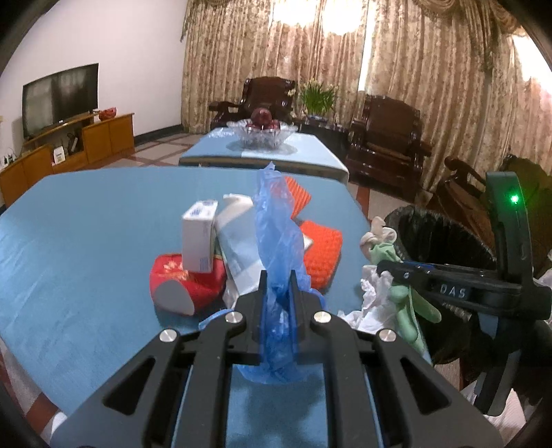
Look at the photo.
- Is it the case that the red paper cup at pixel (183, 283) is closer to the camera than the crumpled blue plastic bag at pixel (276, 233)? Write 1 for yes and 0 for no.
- 0
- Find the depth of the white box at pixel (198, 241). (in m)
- Around 0.192 meters
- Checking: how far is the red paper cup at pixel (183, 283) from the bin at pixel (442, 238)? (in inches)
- Around 21.9 inches
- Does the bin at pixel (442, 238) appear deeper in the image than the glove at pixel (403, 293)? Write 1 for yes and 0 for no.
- 1
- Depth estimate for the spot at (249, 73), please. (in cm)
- Around 254.7 centimeters
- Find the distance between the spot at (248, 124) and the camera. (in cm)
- Around 75.6 centimeters
